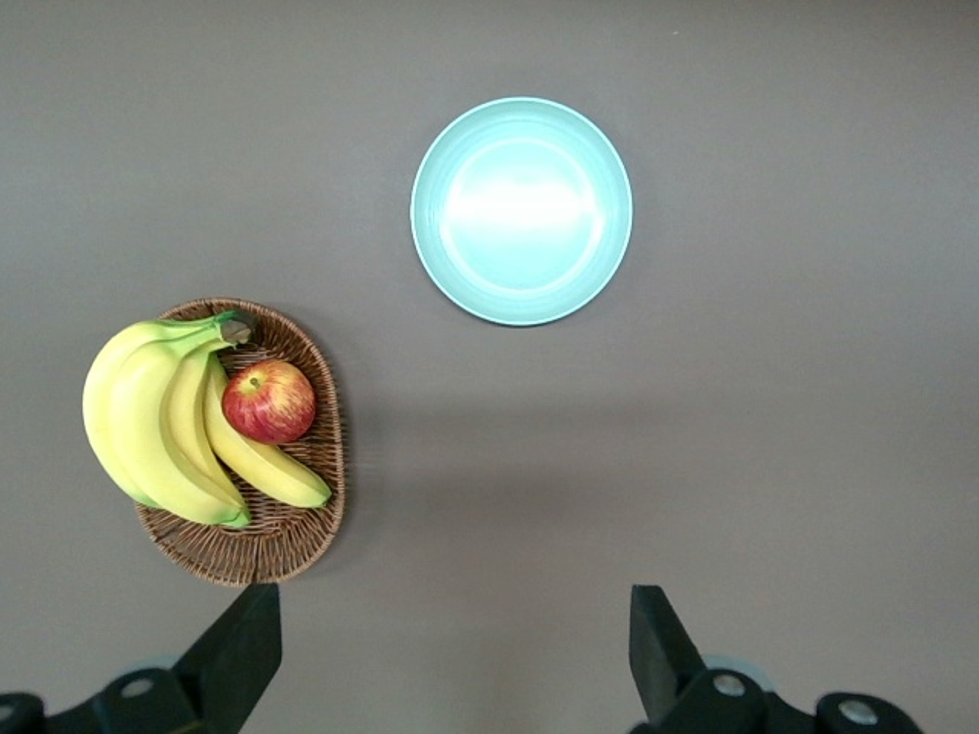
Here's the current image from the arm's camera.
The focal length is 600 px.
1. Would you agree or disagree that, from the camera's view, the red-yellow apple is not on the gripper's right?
agree
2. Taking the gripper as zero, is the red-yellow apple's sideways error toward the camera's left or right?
left
